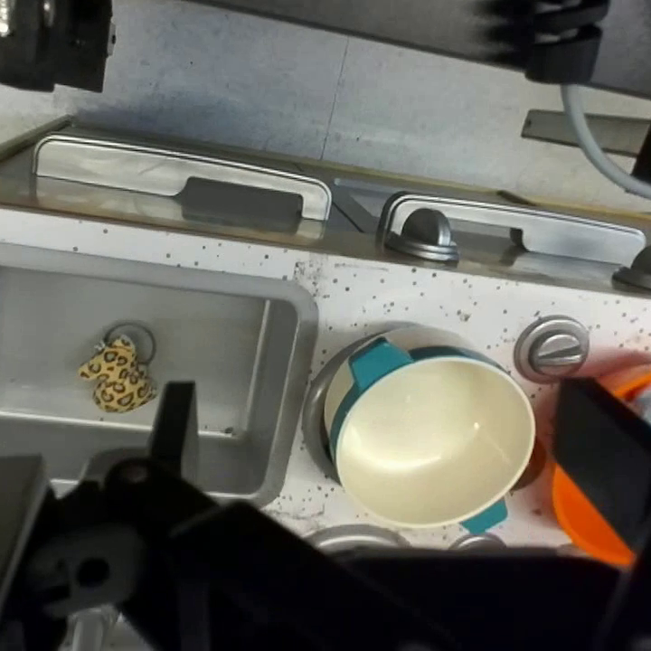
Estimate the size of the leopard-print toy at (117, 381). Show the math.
Physical size ≈ 5.7 cm
Opposite edges: (99, 346), (132, 409)
Size in the image = √((132 − 99)² + (409 − 346)²) = 71 px
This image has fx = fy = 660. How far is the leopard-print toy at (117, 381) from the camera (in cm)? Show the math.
Distance = focal length × physical size ÷ size in the image = 660 × 5.7 ÷ 71 = 53.0 cm
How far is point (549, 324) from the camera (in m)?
0.471
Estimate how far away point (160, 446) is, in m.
0.126
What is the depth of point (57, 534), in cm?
10.7
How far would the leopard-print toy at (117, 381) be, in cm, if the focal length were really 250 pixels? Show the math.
Distance = focal length × physical size ÷ size in the image = 250 × 5.7 ÷ 71 = 20.1 cm
